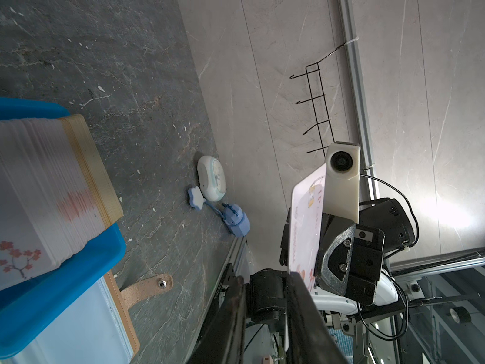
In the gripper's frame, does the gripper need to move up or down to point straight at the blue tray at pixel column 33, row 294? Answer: down
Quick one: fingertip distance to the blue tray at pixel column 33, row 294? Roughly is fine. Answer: roughly 17 centimetres
